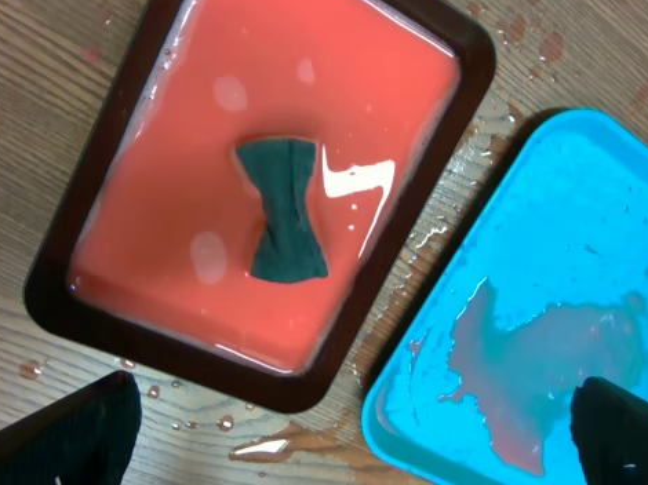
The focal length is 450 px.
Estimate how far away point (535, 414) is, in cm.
37.4
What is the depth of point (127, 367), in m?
0.31
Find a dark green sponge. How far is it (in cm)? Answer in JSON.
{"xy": [277, 160], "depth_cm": 26.4}
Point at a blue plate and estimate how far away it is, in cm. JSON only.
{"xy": [611, 280], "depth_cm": 35.9}
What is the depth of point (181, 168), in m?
0.28
